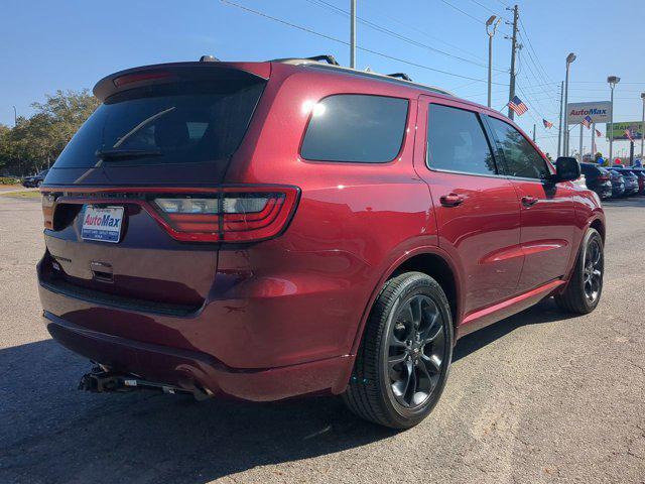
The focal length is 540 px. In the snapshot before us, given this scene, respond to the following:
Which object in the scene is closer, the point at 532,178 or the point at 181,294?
the point at 181,294

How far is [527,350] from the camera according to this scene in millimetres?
4281

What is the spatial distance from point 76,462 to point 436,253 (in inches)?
84.8

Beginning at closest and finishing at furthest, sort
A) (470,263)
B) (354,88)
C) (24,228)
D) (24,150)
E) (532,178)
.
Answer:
(354,88) → (470,263) → (532,178) → (24,228) → (24,150)

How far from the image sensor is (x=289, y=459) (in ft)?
8.89

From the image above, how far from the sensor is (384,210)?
268 centimetres

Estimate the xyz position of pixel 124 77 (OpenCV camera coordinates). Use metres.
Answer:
(-1.04, -0.86, 2.85)

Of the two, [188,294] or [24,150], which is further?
[24,150]

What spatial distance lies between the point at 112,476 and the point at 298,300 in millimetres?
1255

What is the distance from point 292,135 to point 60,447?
6.60 ft

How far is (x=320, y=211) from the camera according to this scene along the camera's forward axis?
2.39 meters

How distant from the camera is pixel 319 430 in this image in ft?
9.89

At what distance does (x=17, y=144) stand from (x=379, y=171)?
70592 mm

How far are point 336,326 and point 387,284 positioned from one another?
0.44 m

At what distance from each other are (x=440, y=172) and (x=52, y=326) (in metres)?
2.33

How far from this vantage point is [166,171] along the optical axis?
2393 millimetres

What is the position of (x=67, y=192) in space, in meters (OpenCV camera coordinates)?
(-1.34, -0.26, 2.84)

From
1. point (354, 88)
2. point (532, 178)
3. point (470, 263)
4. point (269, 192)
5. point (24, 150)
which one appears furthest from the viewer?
point (24, 150)

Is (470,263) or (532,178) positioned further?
(532,178)

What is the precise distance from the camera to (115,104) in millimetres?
2965

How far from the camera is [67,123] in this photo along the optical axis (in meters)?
59.4

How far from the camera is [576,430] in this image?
2979 mm

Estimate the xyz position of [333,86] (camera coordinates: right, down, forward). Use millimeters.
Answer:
(53, -779, 2719)
